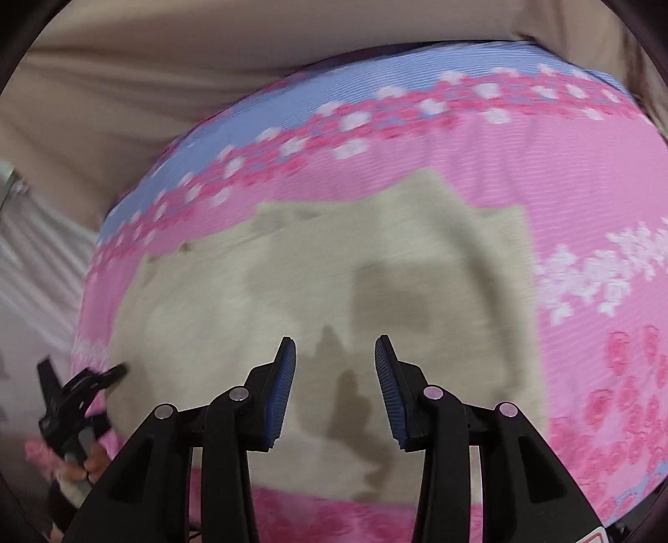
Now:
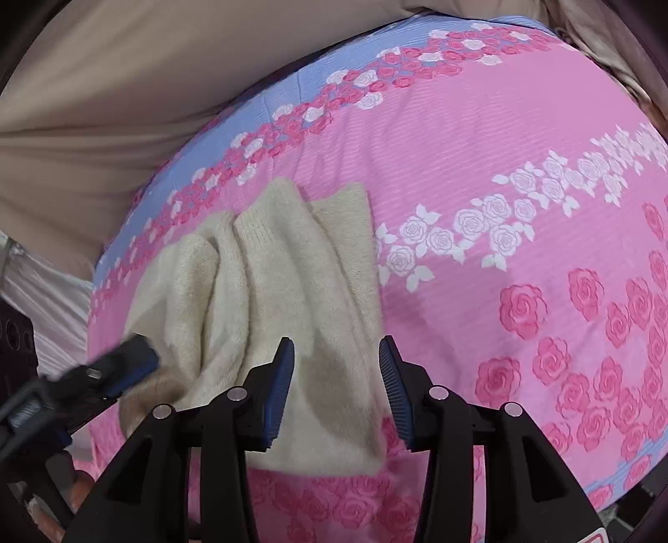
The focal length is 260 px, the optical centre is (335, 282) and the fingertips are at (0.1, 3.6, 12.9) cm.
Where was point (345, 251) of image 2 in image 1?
[511, 274]
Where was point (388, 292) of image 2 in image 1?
[540, 321]
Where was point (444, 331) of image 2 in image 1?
[574, 363]
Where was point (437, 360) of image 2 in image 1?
[566, 388]
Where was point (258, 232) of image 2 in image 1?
[404, 225]
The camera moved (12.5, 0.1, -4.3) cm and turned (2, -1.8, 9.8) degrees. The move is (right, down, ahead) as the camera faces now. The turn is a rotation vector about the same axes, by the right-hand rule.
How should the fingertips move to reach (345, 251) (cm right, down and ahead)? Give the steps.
In image 1: (511, 274)
Lens distortion: too large to triangulate
Depth ≈ 19.9 cm
Right of the camera = (x - centre x) · depth / focal length = (345 - 335) · 19.9 / 260 = 0.8 cm
Down from the camera = (y - centre y) · depth / focal length = (251 - 282) · 19.9 / 260 = -2.4 cm
From the fingertips = (right, down, depth) - fingertips = (0.8, -2.4, 19.9) - (0.1, 3.6, 12.9) = (0.7, -6.0, 7.0) cm
Between the fingers? no
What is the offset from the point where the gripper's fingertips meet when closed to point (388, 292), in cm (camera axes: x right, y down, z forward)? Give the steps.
In image 1: (540, 321)
Lens distortion: too large to triangulate
Depth ≈ 19.1 cm
Right of the camera = (x - centre x) · depth / focal length = (388 - 335) · 19.1 / 260 = 3.9 cm
Down from the camera = (y - centre y) · depth / focal length = (292 - 282) · 19.1 / 260 = 0.7 cm
From the fingertips = (right, down, depth) - fingertips = (3.9, 0.7, 19.1) - (0.1, 3.6, 12.9) = (3.8, -2.9, 6.2) cm
Between the fingers? no
